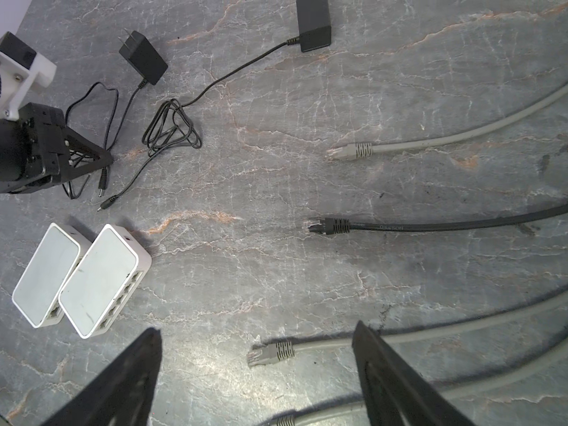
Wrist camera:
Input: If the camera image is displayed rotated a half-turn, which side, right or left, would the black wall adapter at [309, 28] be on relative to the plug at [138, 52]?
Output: Left.
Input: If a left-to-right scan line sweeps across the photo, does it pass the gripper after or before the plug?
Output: After.
